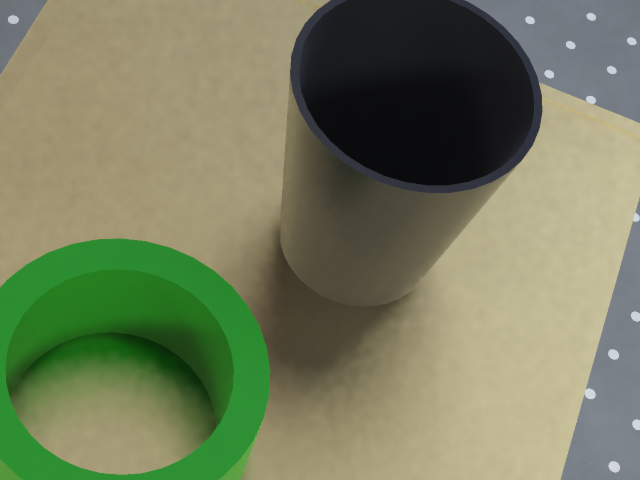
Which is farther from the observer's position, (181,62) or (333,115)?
(181,62)

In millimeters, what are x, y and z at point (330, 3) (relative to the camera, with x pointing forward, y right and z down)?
(516, 4, -83)

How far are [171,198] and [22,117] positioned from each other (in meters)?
0.070

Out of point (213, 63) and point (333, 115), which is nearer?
point (333, 115)

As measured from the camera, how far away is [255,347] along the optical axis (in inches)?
19.83

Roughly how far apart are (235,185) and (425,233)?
0.358 ft

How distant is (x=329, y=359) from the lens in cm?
56.1

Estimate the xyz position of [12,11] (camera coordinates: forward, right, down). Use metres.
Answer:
(1.331, -0.279, -0.208)

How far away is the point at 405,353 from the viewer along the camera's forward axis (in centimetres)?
56.9

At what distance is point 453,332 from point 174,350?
11.1 centimetres

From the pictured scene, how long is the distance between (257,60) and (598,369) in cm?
70.2

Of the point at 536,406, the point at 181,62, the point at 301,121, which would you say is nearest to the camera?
the point at 301,121

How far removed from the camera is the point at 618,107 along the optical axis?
1.407m

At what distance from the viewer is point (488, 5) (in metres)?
1.444

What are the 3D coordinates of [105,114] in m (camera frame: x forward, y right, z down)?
(0.600, -0.088, -0.051)

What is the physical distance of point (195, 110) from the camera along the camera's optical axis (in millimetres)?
610

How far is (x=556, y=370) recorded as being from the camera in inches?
22.74

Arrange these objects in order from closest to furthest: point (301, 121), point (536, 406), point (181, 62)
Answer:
point (301, 121) → point (536, 406) → point (181, 62)

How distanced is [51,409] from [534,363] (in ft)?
0.617

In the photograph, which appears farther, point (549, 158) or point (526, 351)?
point (549, 158)

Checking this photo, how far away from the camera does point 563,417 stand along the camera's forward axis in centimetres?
56.7

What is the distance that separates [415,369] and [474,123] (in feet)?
0.319

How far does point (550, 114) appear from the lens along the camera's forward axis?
2.113 feet
